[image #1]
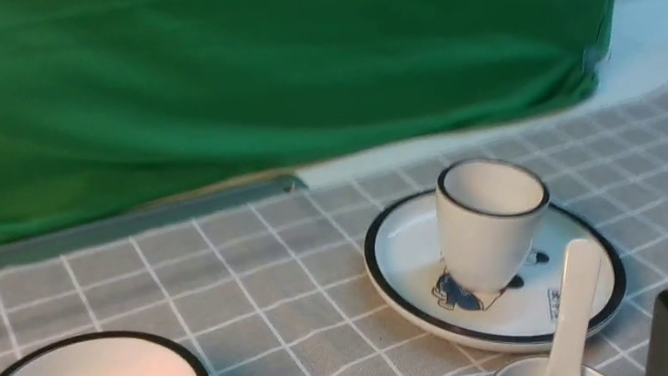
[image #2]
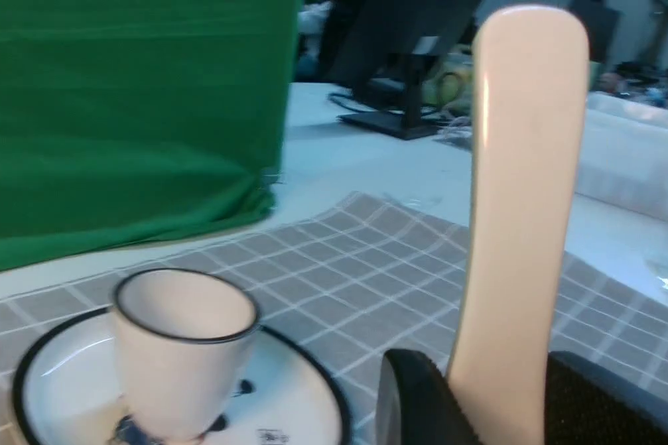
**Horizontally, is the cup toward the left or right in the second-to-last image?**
right

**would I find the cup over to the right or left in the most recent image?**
left

